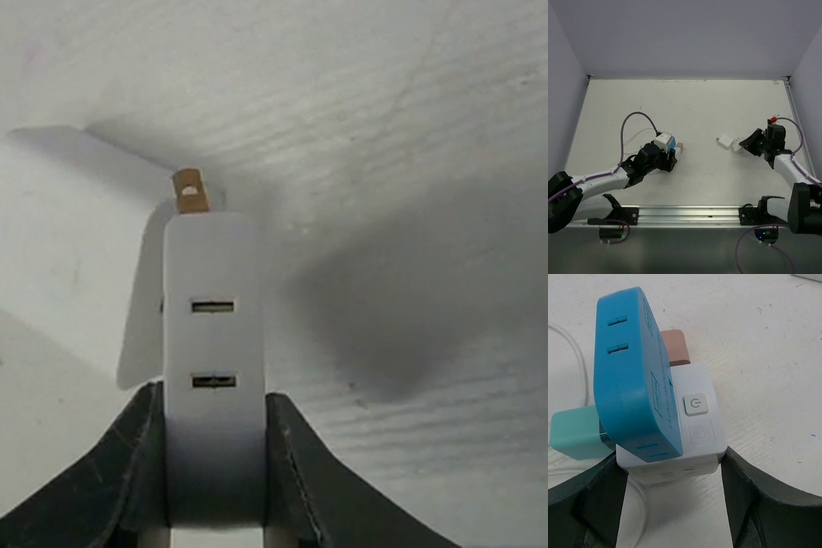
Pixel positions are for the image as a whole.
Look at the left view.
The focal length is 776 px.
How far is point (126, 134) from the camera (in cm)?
21.8
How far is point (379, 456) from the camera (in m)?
0.194
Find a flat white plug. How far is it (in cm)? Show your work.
Pixel: (214, 325)
Edge pixels: (214, 213), (214, 529)
Span in the image = 529 - 213 = 316 px
True span: about 5.3 cm
Distance = focal length * true span / span in the image = 776 * 5.3 / 316 = 13.0 cm
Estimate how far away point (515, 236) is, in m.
0.162
